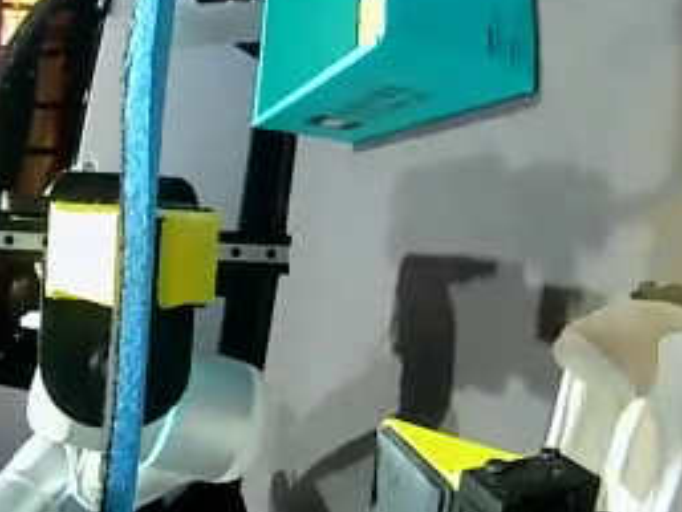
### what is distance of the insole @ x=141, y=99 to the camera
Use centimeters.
~10.0 centimeters

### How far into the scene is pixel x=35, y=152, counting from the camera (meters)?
~2.345 meters

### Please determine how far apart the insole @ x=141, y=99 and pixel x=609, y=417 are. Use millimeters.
~225 millimeters

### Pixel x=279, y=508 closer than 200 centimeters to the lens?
yes

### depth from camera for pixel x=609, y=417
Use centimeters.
~22.3 centimeters

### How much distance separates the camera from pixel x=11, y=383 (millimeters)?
~2391 millimeters

